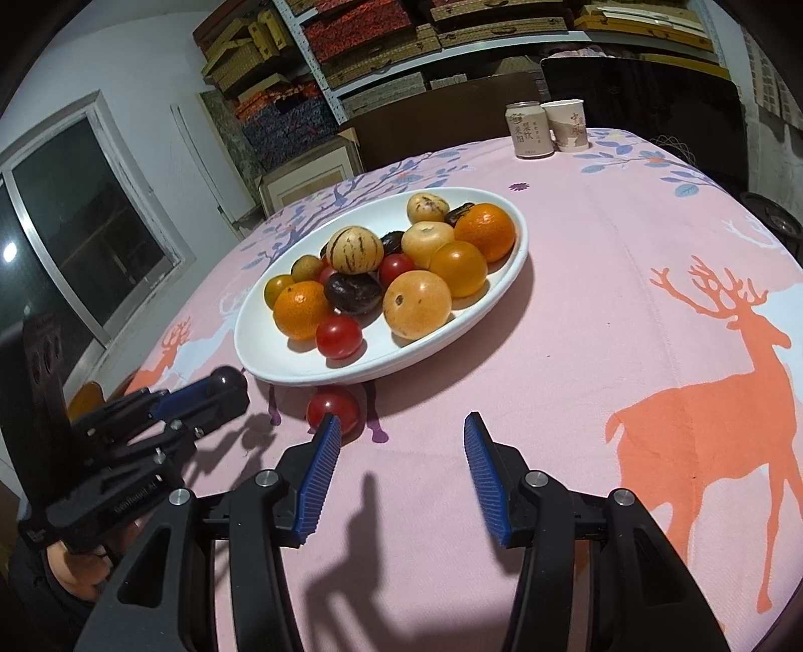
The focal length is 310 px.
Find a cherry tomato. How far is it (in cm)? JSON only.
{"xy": [339, 336], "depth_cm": 19.0}
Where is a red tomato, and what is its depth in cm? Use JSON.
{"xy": [332, 399], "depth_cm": 16.1}
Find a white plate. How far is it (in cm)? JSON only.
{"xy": [277, 360], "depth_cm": 22.5}
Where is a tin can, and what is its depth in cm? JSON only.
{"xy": [528, 123], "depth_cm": 34.6}
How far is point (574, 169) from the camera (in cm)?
31.7
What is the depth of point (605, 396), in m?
0.13
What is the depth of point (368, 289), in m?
0.22
